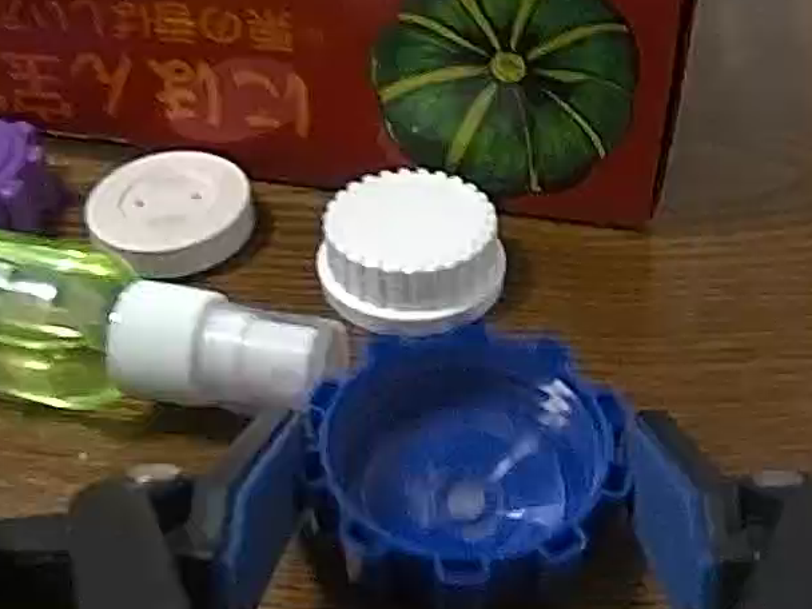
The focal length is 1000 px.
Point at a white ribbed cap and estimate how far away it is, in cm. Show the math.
Location: (414, 257)
Edges: (319, 252), (504, 252)
Size in pixels = 504 - 319 = 185 px
Physical size ≈ 3.9 cm
Distance from the camera = focal length * physical size / size in pixels = 1000 * 3.9 / 185 = 21.1 cm
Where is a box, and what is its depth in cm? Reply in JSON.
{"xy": [326, 58], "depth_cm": 22.3}
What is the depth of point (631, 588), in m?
0.147
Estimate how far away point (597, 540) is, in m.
0.142
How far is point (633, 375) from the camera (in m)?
0.197
